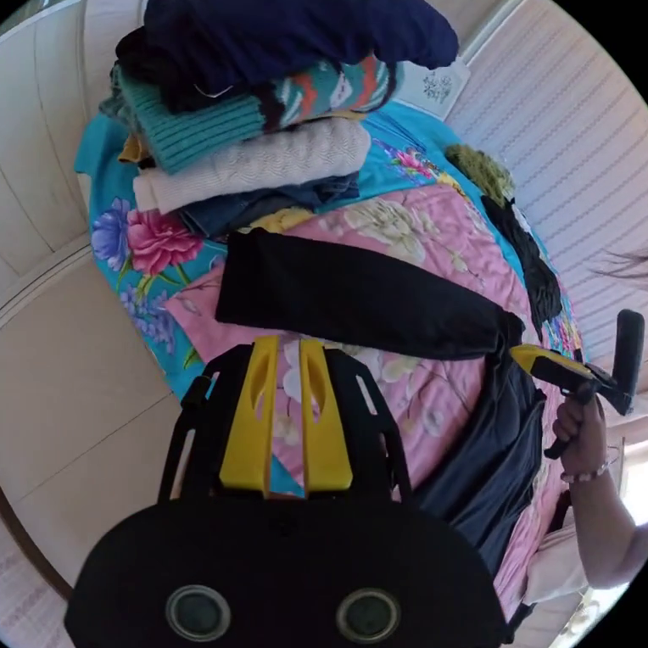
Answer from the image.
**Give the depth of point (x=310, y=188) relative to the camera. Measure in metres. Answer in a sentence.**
From where the picture was taken, point (x=310, y=188) is about 0.431 m away.

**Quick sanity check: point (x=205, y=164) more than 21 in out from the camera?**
nope

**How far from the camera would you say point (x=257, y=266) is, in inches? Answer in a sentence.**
The z-distance from the camera to point (x=257, y=266) is 13.8 in.

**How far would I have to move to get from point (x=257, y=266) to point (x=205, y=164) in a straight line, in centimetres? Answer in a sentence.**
The direct distance between point (x=257, y=266) and point (x=205, y=164) works out to 17.6 cm.

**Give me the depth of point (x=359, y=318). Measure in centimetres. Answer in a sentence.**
Point (x=359, y=318) appears at a camera distance of 37.7 cm.

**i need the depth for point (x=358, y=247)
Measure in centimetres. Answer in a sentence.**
The camera sees point (x=358, y=247) at a depth of 44.5 cm.

